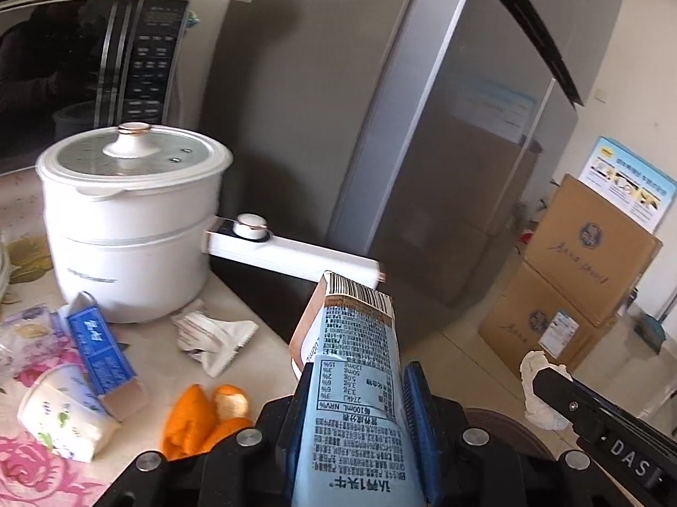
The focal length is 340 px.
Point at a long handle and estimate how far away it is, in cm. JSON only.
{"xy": [293, 257], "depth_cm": 37.4}
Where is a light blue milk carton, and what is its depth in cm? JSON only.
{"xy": [356, 444], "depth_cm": 8.0}
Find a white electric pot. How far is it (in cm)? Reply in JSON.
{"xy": [133, 218], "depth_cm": 25.2}
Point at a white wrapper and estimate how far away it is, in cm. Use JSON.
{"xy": [216, 336], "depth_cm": 34.2}
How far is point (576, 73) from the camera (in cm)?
58.2
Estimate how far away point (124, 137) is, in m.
0.274
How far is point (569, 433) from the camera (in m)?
0.839
